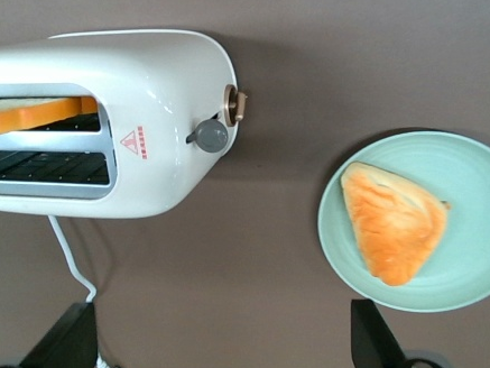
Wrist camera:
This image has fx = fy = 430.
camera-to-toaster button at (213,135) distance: 12 inches
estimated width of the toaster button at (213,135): 1 inch
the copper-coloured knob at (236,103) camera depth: 16 inches
